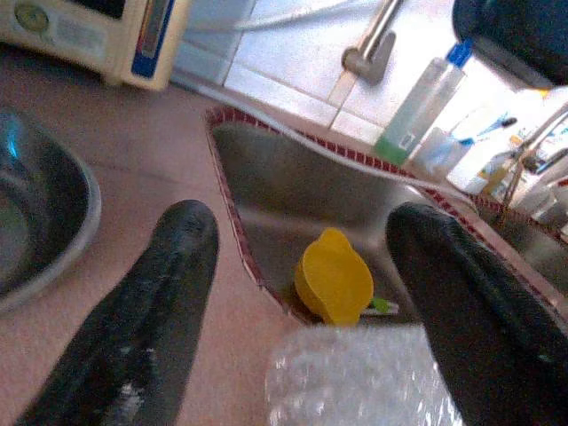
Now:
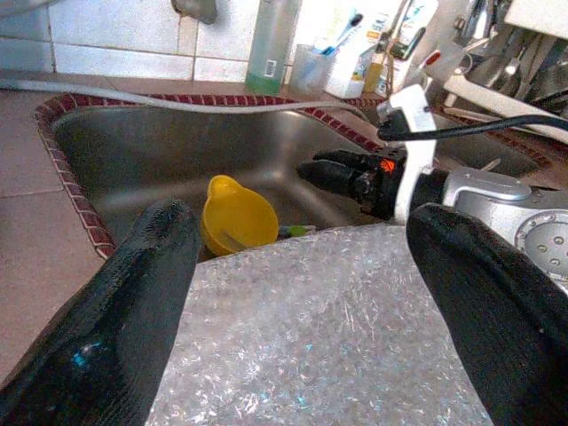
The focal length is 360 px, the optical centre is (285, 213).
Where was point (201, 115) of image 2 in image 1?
[328, 162]
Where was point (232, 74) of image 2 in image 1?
[365, 134]
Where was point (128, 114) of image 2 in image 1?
[269, 140]
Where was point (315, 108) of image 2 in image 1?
[436, 192]
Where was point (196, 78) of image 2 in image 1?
[333, 128]
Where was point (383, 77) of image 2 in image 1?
[505, 183]
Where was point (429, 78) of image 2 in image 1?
[555, 200]
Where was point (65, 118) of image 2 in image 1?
[222, 126]
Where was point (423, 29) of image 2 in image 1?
[566, 150]
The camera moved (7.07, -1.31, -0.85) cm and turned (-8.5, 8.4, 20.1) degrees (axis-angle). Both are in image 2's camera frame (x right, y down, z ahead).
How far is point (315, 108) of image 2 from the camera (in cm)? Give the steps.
Match in image 1: (436, 192)
Lens distortion: small
Without the rotation = (436, 192) rotated by (8.5, -8.4, -20.1) degrees = (356, 100)
Parallax in x = 356 − 315 = 41 px
Pixels from centre = 356 − 285 = 71 px
Depth = (focal length × move right − pixels from centre × move ahead) ÷ parallax = (360 × 7.07 − 71 × (-0.85)) ÷ 41 = (2545.2 − (-60.35)) ÷ 41 = 2605.55 ÷ 41 = 63.6 cm
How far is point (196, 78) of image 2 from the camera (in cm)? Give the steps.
Match in image 1: (333, 128)
Lens distortion: small
Without the rotation = (333, 128) rotated by (8.5, -8.4, -20.1) degrees = (239, 68)
Parallax in x = 239 − 196 = 43 px
Pixels from centre = 239 − 285 = -46 px
Depth = (focal length × move right − pixels from centre × move ahead) ÷ parallax = (360 × 7.07 − (-46) × (-0.85)) ÷ 43 = (2545.2 − 39.1) ÷ 43 = 2506.1 ÷ 43 = 58.3 cm
